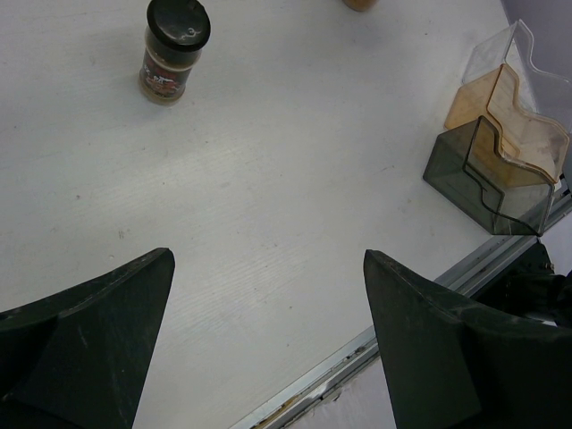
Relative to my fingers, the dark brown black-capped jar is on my left.
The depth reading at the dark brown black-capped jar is 226 mm.
